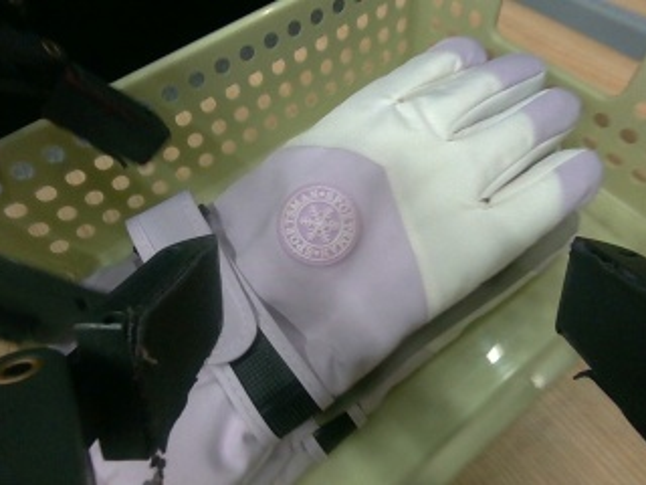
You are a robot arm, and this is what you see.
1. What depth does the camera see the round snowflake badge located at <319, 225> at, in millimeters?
Approximately 156 millimeters.
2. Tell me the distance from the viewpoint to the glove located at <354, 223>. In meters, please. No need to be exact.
That's 0.16 meters.
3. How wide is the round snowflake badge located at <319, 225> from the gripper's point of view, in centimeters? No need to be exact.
It's about 3 centimeters across.
